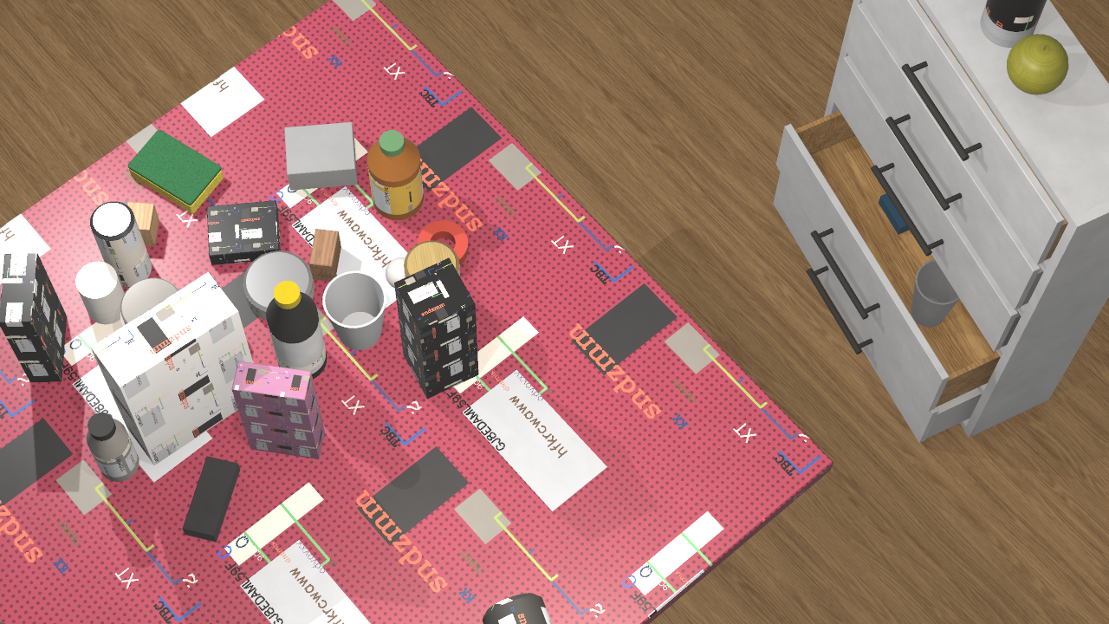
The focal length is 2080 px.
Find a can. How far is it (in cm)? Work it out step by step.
Location: (120, 242)
Edges: (101, 251), (140, 235)
Size in the image = √((140 − 101)² + (251 − 235)²) = 42 px
Physical size ≈ 5.0 cm
Depth = focal length × physical size ÷ size in the image = 2080 × 5.0 ÷ 42 = 247.6 cm
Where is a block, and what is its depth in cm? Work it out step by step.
Location: (325, 255)
Edges: (320, 279), (329, 230)
Size in the image = √((329 − 320)² + (279 − 230)²) = 50 px
Physical size ≈ 6.2 cm
Depth = focal length × physical size ÷ size in the image = 2080 × 6.2 ÷ 50 = 257.9 cm
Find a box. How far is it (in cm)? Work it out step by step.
Location: (243, 231)
Edges: (208, 236), (278, 229)
Size in the image = √((278 − 208)² + (236 − 229)²) = 70 px
Physical size ≈ 8.7 cm
Depth = focal length × physical size ÷ size in the image = 2080 × 8.7 ÷ 70 = 258.5 cm
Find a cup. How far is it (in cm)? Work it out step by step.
Location: (355, 308)
Edges: (340, 274), (377, 341)
Size in the image = √((377 − 340)² + (341 − 274)²) = 77 px
Physical size ≈ 9.2 cm
Depth = focal length × physical size ÷ size in the image = 2080 × 9.2 ÷ 77 = 248.5 cm
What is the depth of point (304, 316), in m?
2.41
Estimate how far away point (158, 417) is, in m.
2.39
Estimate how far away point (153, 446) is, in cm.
244.2
